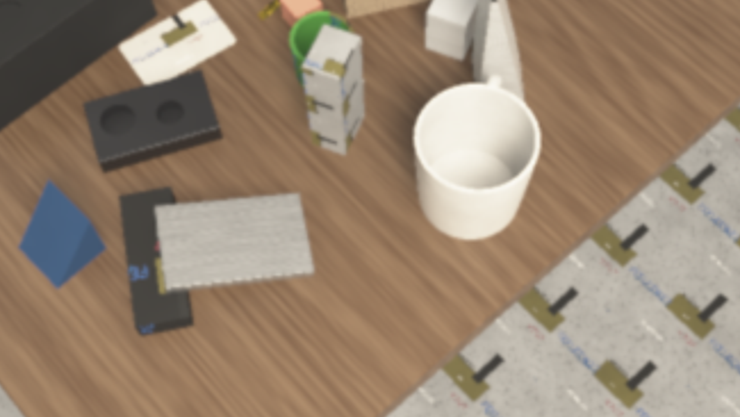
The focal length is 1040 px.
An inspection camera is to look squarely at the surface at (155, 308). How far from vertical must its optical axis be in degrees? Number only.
1
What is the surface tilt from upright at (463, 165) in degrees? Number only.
90
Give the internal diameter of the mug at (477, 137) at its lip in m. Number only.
0.085
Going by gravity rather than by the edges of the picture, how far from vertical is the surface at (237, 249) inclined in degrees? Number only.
79
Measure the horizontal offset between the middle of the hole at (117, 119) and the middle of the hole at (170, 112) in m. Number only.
0.042
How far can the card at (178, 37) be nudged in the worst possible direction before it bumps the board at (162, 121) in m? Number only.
0.007
